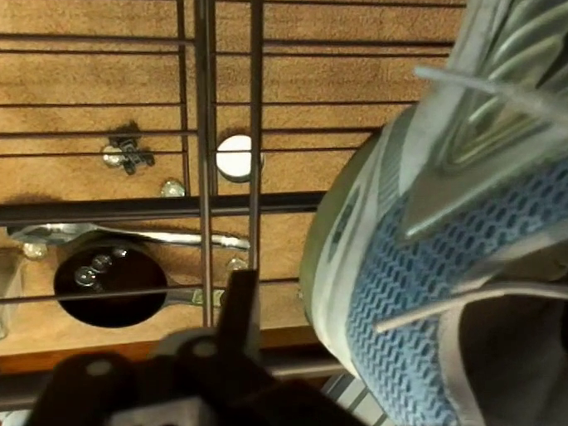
[request] does the point at (x=274, y=234) exceed 0.32 metres in distance from the camera
A) Yes B) No
[reply] A
[request] does the point at (x=266, y=363) exceed 0.4 metres in distance from the camera
A) No B) Yes
[reply] A
[request] does the point at (x=42, y=219) exceed 0.2 metres in distance from the camera
A) No B) Yes
[reply] B
[request] does the point at (x=314, y=244) exceed 0.28 metres in distance from the camera
A) Yes B) No
[reply] B
[request] does the point at (x=410, y=176) exceed 0.09 metres in distance from the camera
A) No B) Yes
[reply] B
